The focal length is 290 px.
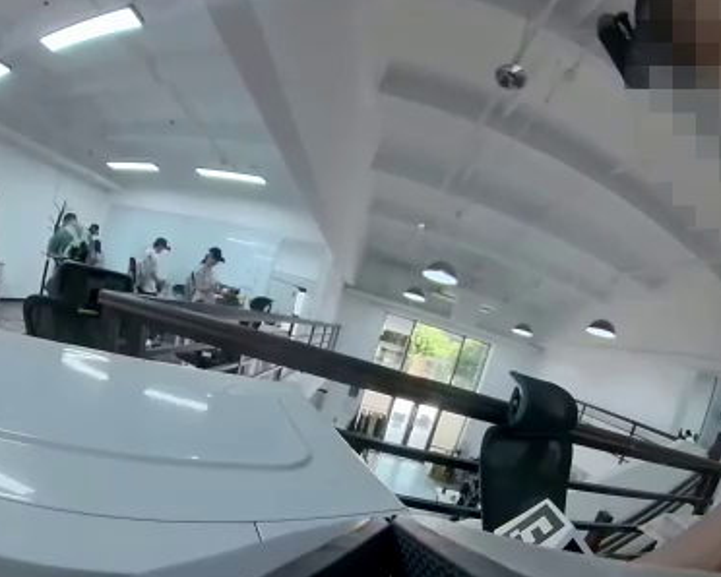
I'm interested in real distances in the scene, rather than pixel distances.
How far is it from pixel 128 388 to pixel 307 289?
16.851 feet

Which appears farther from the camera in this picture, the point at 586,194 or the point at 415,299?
the point at 415,299

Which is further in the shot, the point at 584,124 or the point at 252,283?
the point at 252,283

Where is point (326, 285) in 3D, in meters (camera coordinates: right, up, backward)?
(-0.617, 0.062, -5.423)

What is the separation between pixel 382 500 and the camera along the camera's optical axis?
0.153 m

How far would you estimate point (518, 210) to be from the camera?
4.135 m

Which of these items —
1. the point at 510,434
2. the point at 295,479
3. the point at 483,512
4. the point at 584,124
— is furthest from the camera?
the point at 584,124

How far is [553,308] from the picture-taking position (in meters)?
5.386

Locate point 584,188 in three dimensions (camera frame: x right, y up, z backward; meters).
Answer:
(2.780, 1.443, -3.214)

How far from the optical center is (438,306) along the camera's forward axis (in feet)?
19.479

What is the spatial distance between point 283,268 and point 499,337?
4559 millimetres

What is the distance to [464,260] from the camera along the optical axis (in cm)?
565.1

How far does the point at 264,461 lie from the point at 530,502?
2.405 feet

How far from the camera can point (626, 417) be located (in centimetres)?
362.5

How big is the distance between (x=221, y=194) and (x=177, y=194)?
0.958 meters

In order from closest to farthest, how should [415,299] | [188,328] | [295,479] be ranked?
[295,479], [188,328], [415,299]

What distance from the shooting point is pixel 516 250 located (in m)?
4.958

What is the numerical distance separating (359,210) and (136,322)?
4197 mm

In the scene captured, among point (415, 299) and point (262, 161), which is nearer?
point (262, 161)

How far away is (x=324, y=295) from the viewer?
536.5cm

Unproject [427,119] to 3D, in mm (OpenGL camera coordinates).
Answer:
(735, 2039, -3360)

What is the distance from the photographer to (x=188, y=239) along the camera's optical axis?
540.1cm

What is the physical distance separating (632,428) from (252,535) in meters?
6.118
